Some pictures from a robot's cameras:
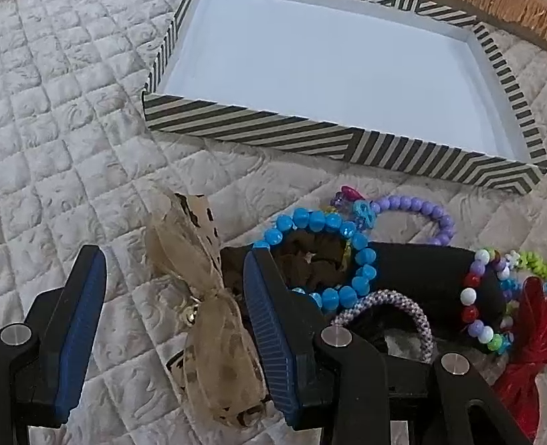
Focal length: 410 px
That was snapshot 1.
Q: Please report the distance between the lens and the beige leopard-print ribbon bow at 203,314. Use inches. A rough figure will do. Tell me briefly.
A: Around 7 inches.
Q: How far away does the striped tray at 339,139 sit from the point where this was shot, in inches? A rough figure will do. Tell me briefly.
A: It's about 11 inches away.
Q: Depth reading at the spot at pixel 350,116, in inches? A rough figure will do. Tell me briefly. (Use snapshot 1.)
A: Close to 13 inches.
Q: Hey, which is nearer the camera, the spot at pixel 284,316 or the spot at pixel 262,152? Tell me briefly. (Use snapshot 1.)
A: The spot at pixel 284,316 sits closer.
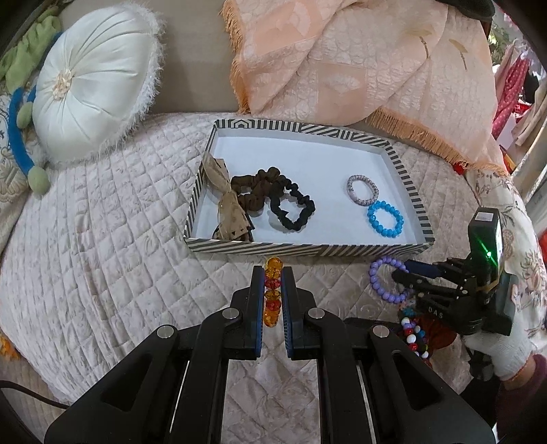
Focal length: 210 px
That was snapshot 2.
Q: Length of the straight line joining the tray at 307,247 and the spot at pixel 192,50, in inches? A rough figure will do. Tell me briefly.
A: It's about 18 inches.
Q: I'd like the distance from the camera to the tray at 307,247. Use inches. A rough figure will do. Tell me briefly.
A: 9 inches from the camera.
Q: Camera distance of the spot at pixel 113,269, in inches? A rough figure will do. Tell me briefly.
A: I'd say 8 inches.
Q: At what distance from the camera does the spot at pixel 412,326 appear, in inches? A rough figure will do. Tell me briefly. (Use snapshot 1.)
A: Roughly 9 inches.
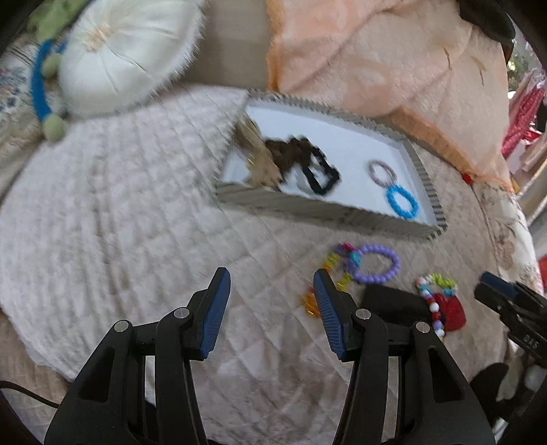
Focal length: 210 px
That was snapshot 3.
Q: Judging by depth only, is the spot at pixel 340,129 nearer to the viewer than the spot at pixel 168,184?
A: Nope
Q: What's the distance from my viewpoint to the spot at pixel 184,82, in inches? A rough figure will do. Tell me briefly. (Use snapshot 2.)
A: About 15 inches from the camera.
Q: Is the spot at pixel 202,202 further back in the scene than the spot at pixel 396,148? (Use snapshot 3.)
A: Nope
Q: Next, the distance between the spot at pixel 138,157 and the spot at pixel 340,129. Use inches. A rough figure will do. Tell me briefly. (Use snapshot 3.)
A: Roughly 14 inches.
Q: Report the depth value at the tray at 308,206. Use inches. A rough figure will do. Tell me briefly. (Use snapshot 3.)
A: The depth is 8 inches.
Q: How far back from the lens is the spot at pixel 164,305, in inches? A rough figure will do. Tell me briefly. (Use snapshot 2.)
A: Estimated at 8 inches.
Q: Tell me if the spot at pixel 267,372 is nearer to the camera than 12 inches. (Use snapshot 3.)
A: Yep
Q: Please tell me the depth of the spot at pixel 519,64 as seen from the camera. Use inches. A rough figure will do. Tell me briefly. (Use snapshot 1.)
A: Roughly 17 inches from the viewpoint.
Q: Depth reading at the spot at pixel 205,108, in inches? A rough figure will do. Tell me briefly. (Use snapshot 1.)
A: 10 inches.
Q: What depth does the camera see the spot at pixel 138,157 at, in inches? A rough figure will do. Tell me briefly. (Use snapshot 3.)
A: Estimated at 10 inches.
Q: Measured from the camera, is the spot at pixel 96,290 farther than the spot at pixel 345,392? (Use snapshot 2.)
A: Yep
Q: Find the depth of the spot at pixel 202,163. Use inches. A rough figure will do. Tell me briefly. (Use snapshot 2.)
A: Roughly 10 inches.
